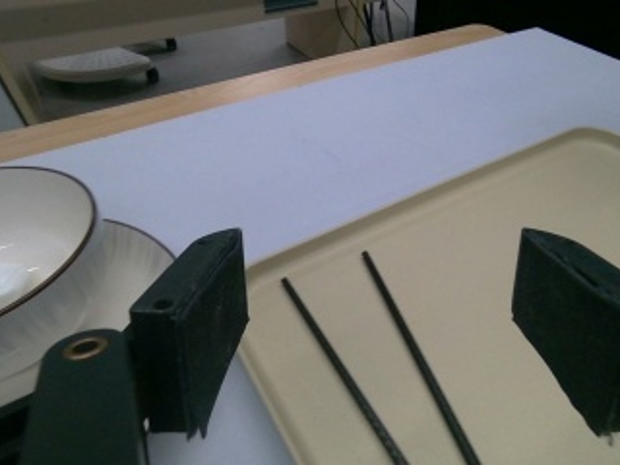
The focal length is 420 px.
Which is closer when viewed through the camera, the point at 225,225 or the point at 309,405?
the point at 309,405

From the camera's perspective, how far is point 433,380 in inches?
8.33

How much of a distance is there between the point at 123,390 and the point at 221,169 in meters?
0.30

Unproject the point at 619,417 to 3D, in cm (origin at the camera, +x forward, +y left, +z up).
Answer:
(6.8, -5.2, -3.1)

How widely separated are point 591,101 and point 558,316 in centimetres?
45.9

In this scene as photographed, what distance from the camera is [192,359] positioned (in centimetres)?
7.2

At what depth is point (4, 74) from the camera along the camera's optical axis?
3.822 feet

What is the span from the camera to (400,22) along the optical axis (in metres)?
1.81

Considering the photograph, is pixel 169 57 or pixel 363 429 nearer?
pixel 363 429

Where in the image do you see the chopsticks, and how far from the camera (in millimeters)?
(415, 353), 223 millimeters

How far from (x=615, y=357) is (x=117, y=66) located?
1896mm

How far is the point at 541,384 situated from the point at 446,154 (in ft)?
0.70

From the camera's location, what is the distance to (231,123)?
40.2cm

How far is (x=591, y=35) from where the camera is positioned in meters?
0.93

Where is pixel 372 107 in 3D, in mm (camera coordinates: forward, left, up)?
(423, -64, 127)

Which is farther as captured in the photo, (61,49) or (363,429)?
(61,49)

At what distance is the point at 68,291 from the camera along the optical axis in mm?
186

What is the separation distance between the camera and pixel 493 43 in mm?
547
